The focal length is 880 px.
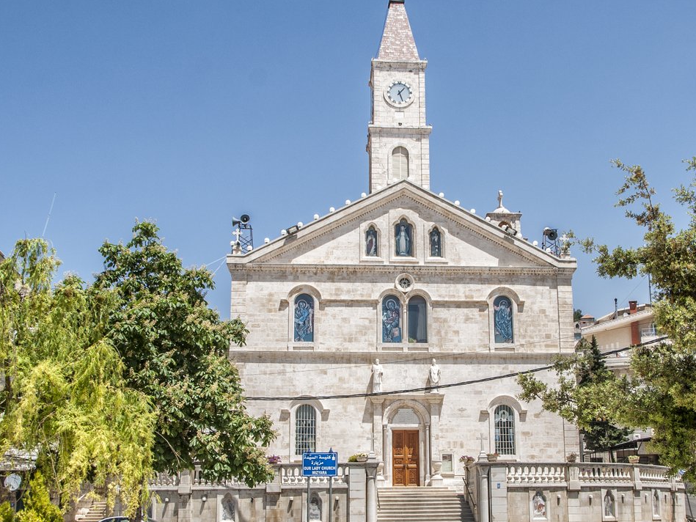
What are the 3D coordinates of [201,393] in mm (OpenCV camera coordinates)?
(-3788, 3451, 23286)

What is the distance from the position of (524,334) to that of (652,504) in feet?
28.9

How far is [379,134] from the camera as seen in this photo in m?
43.9

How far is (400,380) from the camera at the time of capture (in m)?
36.8

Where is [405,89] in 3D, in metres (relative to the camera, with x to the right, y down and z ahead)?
(2.96, -8.65, 44.62)

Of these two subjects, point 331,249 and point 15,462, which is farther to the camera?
point 331,249

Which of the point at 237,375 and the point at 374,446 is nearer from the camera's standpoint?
the point at 237,375

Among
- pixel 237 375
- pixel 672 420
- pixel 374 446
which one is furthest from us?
pixel 374 446

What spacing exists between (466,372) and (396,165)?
39.0 ft

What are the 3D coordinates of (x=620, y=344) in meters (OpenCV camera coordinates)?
(23.56, 7.21, 74.38)

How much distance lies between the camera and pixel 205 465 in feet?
78.9

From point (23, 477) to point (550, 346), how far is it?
80.9 feet

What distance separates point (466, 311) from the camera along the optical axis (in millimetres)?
37648

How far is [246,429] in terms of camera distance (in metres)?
24.3

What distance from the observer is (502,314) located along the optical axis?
37814mm

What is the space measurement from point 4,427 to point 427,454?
80.2ft

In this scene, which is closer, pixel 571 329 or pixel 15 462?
pixel 15 462

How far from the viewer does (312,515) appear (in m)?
29.7

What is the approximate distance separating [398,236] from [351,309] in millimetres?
3922

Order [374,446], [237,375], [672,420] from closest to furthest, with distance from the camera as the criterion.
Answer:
[672,420]
[237,375]
[374,446]

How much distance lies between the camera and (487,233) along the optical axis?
3838 centimetres

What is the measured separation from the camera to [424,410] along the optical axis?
36.5 meters

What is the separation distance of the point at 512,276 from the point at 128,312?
19.7m
